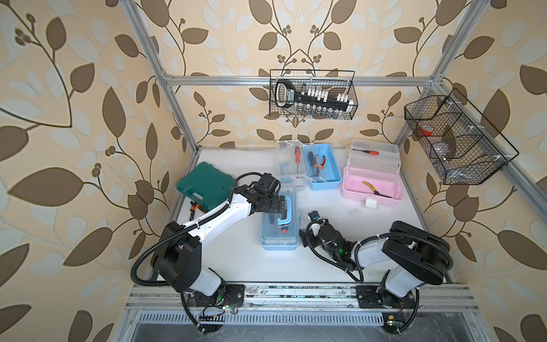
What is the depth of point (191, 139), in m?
1.201
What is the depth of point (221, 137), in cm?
120.2
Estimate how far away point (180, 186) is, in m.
1.004
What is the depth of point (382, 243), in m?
0.524
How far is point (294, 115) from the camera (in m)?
1.117
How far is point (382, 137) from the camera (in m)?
1.192
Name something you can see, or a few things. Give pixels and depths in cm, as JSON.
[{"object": "red tape roll", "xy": [427, 129], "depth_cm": 82.0}, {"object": "red small screwdriver", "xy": [375, 153], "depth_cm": 104.2}, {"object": "black socket set holder", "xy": [286, 96], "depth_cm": 88.0}]
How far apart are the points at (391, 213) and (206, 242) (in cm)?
84.7
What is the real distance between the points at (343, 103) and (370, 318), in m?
0.780
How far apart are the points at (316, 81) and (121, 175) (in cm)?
83.1
